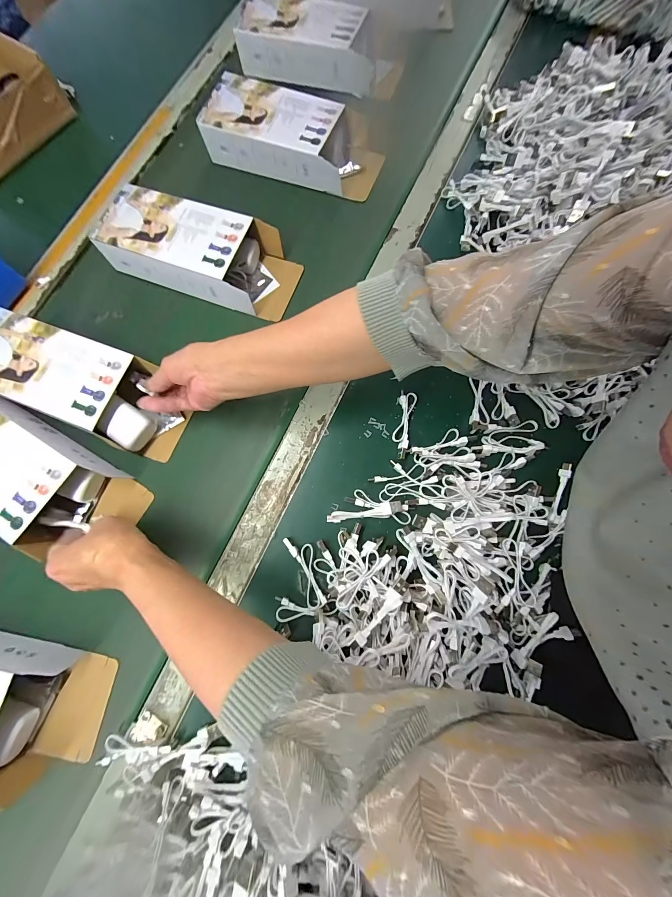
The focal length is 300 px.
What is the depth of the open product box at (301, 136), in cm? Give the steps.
Edge pixels: (199, 112), (383, 163)
Real span ≈ 27.7 cm
Apparent span = √((383 - 199)² + (163 - 112)²) = 191 px
Distance from the camera = focal length · real span / apparent span = 300 · 27.7 / 191 = 43.5 cm
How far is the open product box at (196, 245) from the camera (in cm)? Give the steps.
Edge pixels: (99, 218), (298, 283)
Real span ≈ 28.0 cm
Apparent span = √((298 - 99)² + (283 - 218)²) = 209 px
Distance from the camera = focal length · real span / apparent span = 300 · 28.0 / 209 = 40.2 cm
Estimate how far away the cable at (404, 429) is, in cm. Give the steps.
Edge pixels: (408, 392), (399, 458)
Real span ≈ 7.8 cm
Apparent span = √((408 - 399)² + (458 - 392)²) = 67 px
Distance from the camera = focal length · real span / apparent span = 300 · 7.8 / 67 = 34.9 cm
